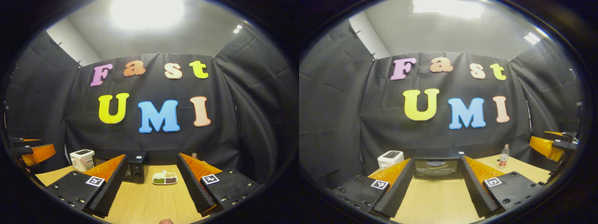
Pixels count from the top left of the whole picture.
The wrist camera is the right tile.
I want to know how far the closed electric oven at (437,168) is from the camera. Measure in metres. About 0.522 m
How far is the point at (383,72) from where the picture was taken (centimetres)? About 92.3 cm
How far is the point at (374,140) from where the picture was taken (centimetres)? About 75.5 cm
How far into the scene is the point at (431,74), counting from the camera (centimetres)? About 99.3 cm
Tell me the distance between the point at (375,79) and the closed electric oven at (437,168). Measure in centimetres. About 121.7 cm
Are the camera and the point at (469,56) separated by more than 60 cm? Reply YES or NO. YES
